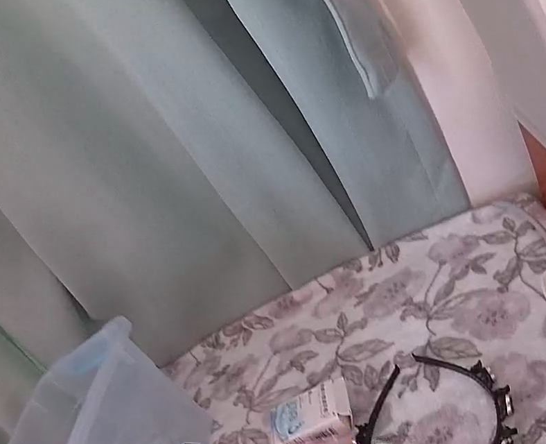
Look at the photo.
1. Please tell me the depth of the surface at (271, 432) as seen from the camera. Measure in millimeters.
The surface at (271, 432) is at a depth of 378 millimeters.
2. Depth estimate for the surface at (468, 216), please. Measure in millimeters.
Along the camera's viewing axis, the surface at (468, 216) is 456 millimeters out.
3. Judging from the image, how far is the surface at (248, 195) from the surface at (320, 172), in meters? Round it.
From the surface at (248, 195) to the surface at (320, 172) it is 0.08 meters.
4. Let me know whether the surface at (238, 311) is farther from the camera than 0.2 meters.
Yes.
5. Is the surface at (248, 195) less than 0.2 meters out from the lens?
No.
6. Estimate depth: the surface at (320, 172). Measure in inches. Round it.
From the lens, the surface at (320, 172) is about 18 inches away.
